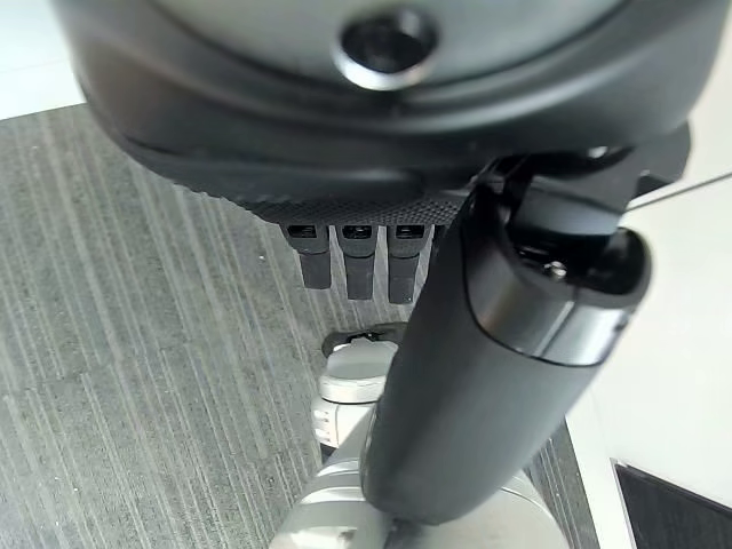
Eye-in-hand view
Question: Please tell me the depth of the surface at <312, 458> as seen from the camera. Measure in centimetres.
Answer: 56.5 centimetres

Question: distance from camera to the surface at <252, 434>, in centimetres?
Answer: 54.7 centimetres

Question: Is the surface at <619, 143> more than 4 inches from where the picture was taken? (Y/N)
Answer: N

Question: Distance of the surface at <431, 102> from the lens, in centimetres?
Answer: 4.5 centimetres

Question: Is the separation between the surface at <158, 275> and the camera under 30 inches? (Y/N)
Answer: Y

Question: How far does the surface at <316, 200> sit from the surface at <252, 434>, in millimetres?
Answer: 555 millimetres

